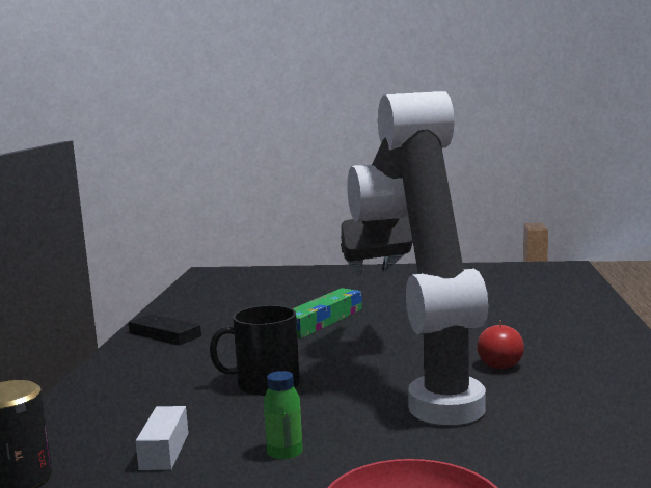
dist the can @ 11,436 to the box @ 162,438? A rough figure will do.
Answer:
Approximately 0.16 m
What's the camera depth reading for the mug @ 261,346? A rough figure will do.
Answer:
Approximately 1.07 m
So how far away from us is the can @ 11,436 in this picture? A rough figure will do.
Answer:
Approximately 0.83 m
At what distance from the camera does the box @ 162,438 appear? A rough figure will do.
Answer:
Approximately 0.88 m
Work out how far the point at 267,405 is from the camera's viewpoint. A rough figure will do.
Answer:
Approximately 0.90 m
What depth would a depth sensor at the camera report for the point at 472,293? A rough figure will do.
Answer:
Approximately 0.95 m
